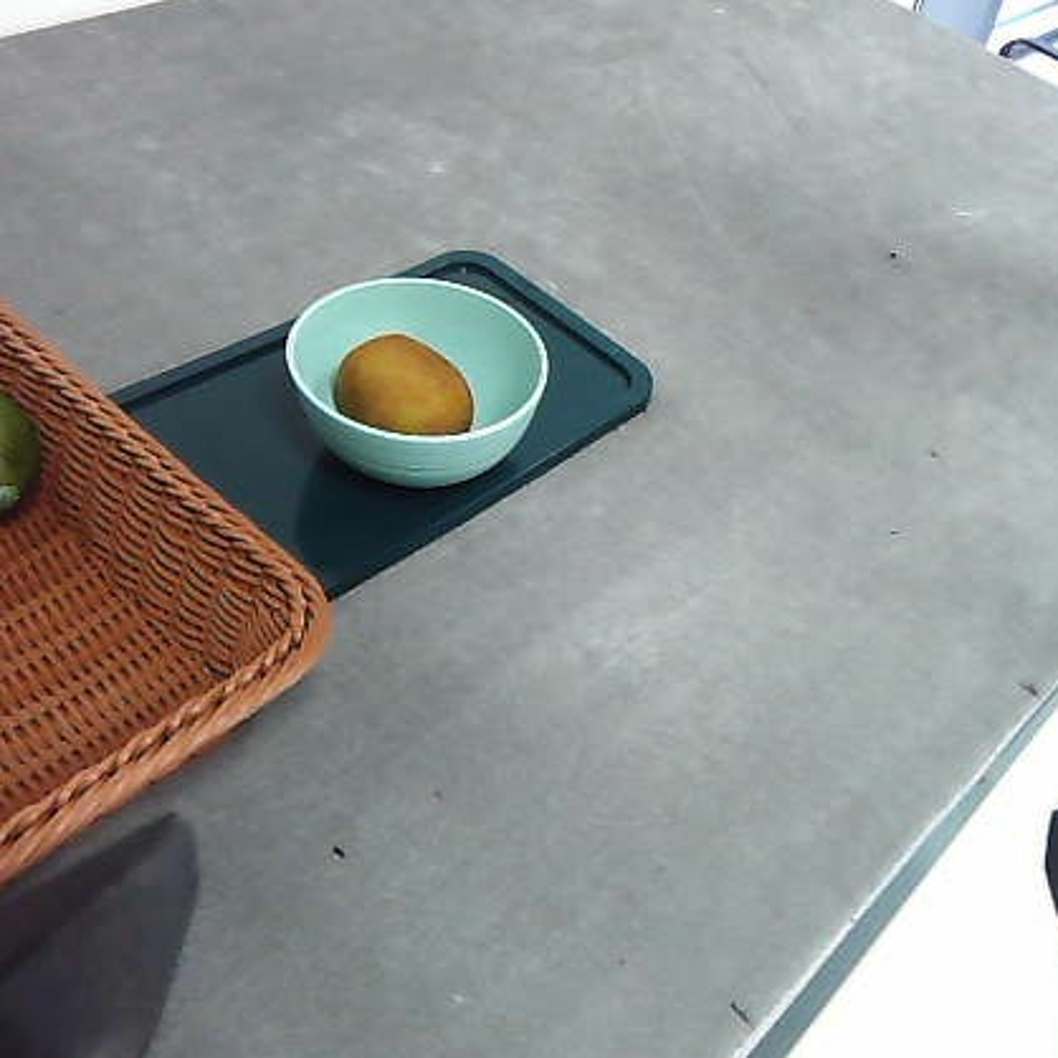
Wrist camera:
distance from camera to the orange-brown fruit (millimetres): 536
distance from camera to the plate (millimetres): 628
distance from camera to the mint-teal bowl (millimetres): 520
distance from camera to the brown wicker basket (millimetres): 460
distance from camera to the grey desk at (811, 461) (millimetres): 622
